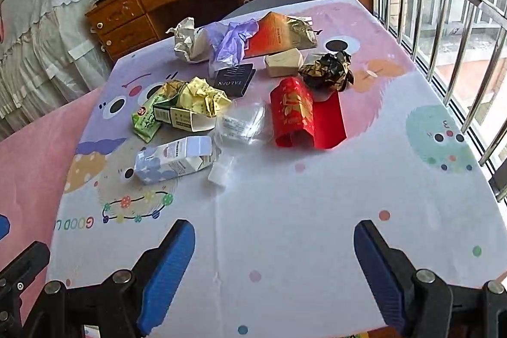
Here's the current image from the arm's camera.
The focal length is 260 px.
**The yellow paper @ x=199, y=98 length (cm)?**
7.2 centimeters

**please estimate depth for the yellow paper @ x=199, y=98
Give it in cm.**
39.5 centimeters

